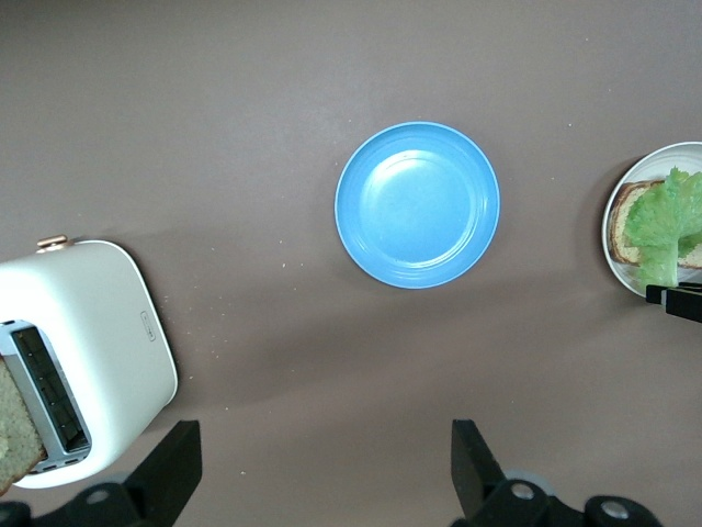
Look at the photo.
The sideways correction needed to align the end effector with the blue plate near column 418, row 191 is 3.4in right.
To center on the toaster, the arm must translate left.
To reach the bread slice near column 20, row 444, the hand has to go left.
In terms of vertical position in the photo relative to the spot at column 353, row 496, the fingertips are further up.
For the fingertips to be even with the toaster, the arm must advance 9.0in.
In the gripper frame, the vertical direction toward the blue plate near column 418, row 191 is up.
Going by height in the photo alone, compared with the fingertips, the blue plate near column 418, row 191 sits higher.
